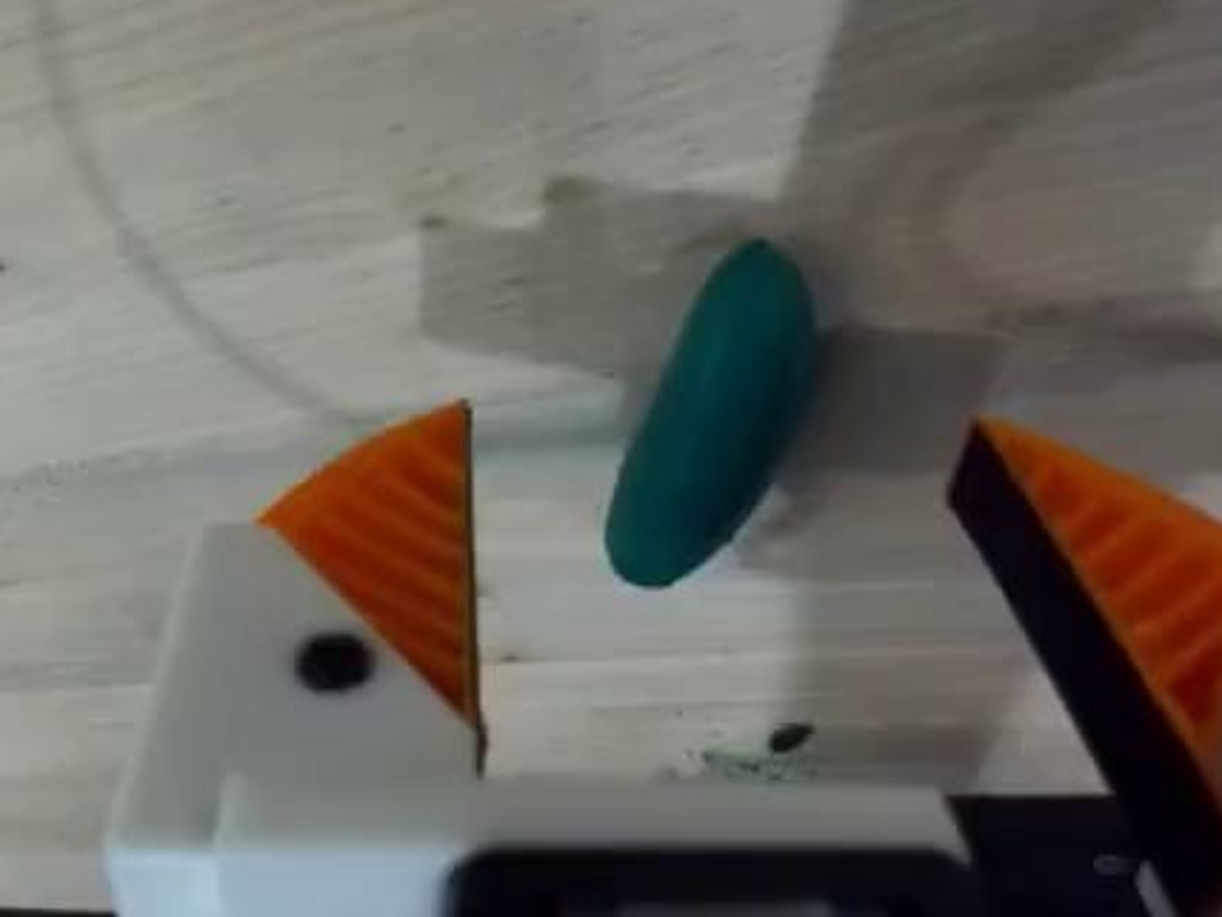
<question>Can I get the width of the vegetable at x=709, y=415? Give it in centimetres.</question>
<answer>3.1 cm.</answer>
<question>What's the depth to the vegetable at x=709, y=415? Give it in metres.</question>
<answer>0.214 m.</answer>
